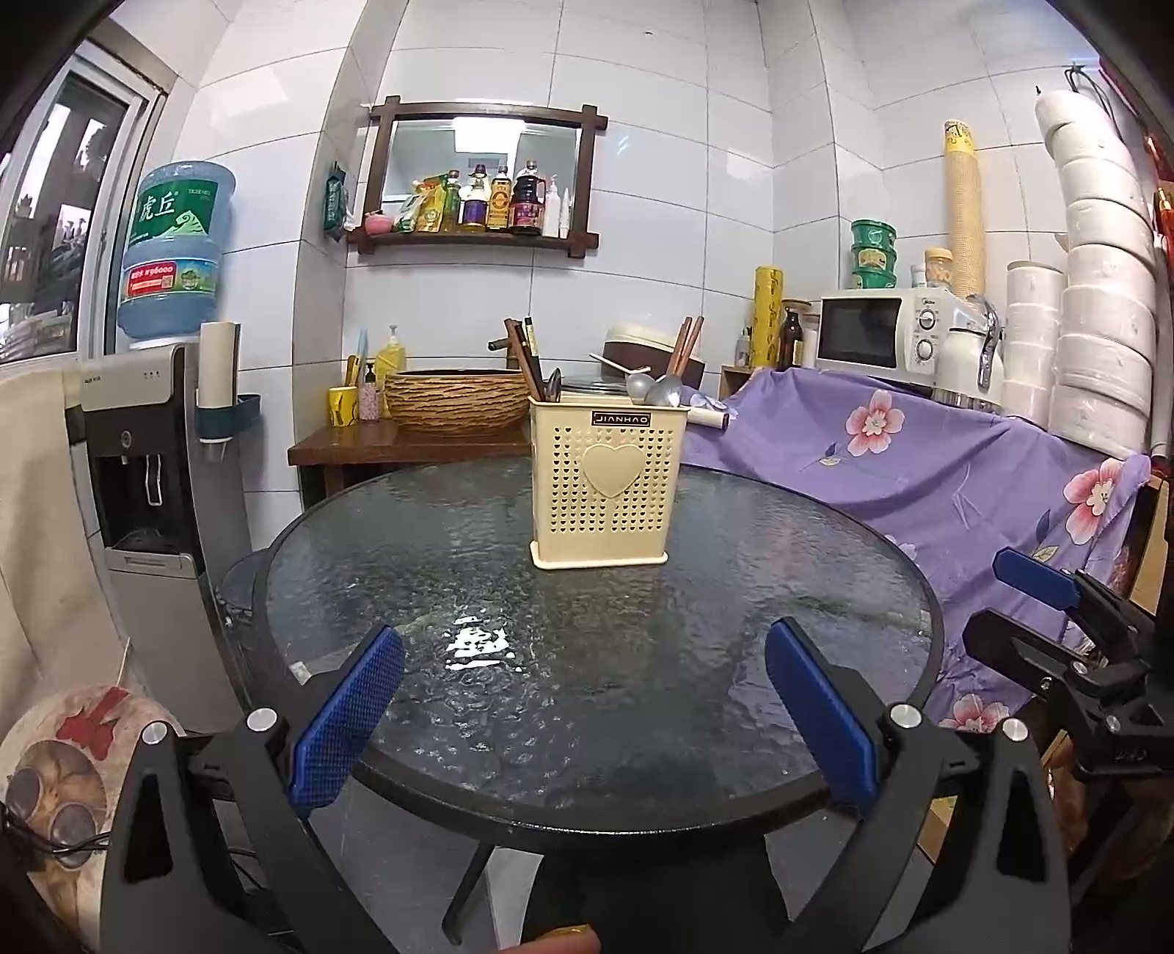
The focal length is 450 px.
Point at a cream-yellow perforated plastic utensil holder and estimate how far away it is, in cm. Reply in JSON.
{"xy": [605, 459], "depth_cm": 39.5}
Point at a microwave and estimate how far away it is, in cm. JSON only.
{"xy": [878, 332], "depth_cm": 92.2}
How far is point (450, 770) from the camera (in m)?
0.192
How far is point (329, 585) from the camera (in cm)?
35.2
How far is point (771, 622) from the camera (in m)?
0.347
